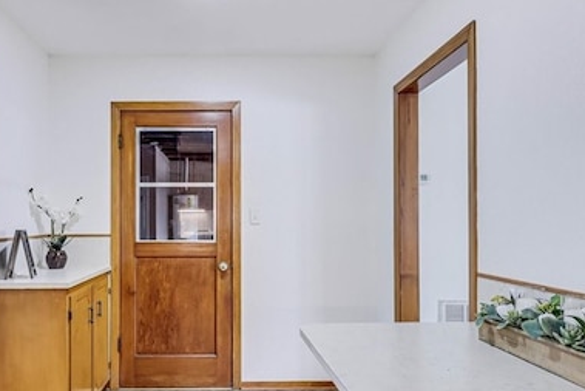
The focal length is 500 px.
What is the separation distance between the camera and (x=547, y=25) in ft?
6.13

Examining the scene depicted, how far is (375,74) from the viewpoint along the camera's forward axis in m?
3.85

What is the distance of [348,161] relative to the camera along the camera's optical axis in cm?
382

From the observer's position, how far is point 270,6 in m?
2.91

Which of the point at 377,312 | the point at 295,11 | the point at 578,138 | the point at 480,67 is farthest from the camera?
the point at 377,312

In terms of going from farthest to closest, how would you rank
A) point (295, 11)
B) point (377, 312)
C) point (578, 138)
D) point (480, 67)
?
point (377, 312) > point (295, 11) > point (480, 67) > point (578, 138)

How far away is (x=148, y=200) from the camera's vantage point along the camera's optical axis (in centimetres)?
365

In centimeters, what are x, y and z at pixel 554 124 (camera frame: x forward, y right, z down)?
(181, 86, -23)

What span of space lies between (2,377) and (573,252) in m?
2.62

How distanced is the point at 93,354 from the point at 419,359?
2.22m

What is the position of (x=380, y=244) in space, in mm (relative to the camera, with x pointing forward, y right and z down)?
(3628, 605, 356)

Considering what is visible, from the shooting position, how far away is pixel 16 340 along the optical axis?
2421mm

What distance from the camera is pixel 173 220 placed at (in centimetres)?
365

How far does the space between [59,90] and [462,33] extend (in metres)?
2.72

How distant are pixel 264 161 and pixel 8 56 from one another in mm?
1820

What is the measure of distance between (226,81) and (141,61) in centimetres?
65

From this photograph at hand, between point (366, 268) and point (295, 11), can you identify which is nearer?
point (295, 11)

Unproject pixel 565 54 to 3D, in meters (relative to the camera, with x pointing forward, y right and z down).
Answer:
(1.77, 0.86, -0.45)

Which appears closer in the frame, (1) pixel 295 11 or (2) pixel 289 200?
(1) pixel 295 11

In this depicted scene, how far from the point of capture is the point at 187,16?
2.97 metres

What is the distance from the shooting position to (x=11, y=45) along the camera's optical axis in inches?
114

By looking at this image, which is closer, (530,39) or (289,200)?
(530,39)

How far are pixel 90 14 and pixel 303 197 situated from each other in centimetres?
188
